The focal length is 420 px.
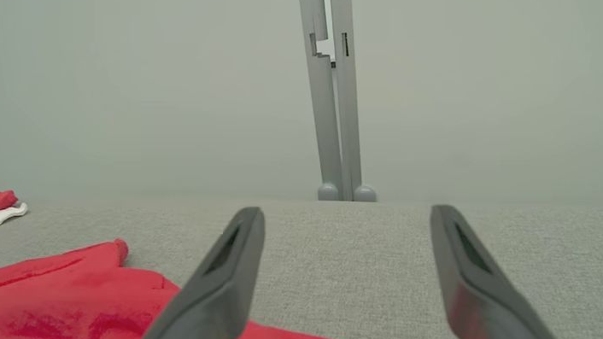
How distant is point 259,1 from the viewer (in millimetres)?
673

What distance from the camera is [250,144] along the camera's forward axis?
2.567 ft

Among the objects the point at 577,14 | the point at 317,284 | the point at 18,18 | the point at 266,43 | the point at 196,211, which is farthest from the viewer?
the point at 18,18

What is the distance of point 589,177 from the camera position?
0.620 metres

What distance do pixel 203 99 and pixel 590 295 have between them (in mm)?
656

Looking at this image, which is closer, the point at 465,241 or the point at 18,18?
the point at 465,241

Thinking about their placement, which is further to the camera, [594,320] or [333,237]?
[333,237]

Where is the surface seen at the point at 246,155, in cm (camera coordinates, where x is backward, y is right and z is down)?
(-79.5, -9.9, -2.5)

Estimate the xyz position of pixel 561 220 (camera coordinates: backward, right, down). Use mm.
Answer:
(-363, 236, 46)

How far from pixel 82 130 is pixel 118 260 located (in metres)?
0.626

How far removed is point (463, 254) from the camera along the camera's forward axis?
89 mm

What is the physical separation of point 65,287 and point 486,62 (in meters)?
0.578

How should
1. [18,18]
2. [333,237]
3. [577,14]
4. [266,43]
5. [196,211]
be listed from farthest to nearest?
[18,18]
[266,43]
[577,14]
[196,211]
[333,237]

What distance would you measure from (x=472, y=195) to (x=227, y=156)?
1.459 feet

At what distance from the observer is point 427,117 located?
0.657 m

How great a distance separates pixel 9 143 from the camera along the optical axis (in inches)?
37.07

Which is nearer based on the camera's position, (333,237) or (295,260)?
(295,260)

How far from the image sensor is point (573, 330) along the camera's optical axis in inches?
9.60

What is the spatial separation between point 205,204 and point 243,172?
0.327m

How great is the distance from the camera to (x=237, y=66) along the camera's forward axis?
2.385ft

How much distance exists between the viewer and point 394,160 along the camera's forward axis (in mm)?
705

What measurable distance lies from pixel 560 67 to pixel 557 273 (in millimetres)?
399

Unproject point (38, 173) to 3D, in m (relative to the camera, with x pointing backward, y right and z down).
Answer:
(-0.958, -0.573, 0.010)
